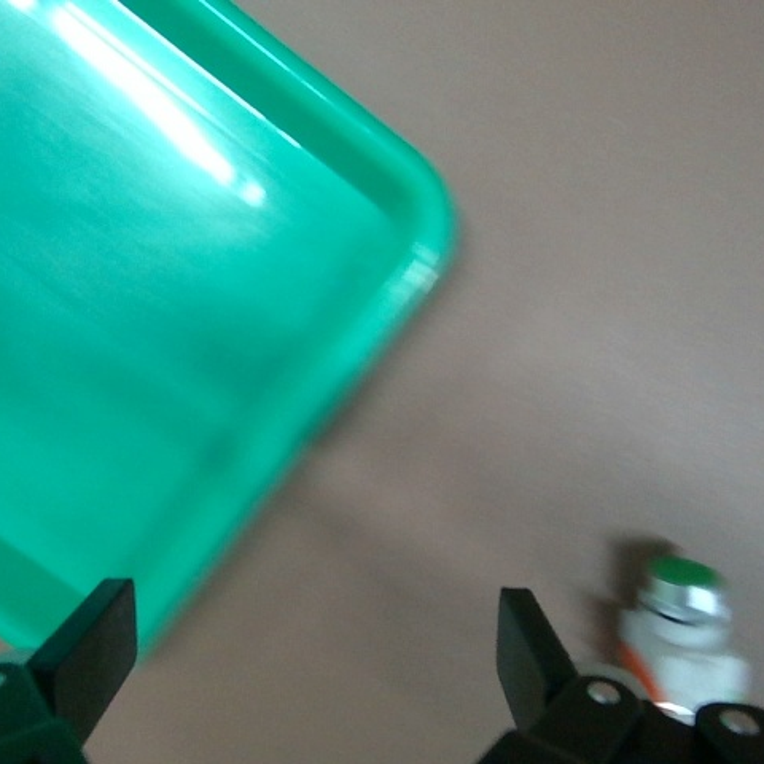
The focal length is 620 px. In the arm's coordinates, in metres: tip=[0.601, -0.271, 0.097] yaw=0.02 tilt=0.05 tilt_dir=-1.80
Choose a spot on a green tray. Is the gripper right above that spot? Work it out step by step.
Green tray: pixel (134, 245)
Going straight down, the gripper lands at: (335, 502)
Error right in the image ≈ -0.077 m
Error up in the image ≈ 0.110 m
Image right, in the arm's axes = (cos(yaw), sin(yaw)) = (cos(0.02), sin(0.02)) = (1.000, 0.020)
Image up, in the arm's axes = (-sin(yaw), cos(yaw)) = (-0.020, 1.000)
Move = error right × image right + error up × image up = -0.077 × (1.000, 0.020) + 0.110 × (-0.020, 1.000) = (-0.079, 0.108) m
Target = tip + move = (0.601, -0.271) + (-0.079, 0.108) = (0.522, -0.163) m
Length of the move = √((-0.079)² + 0.108²) = 0.134 m
Lined up (within 0.02 m)? 0.134 ≥ 0.02, so no
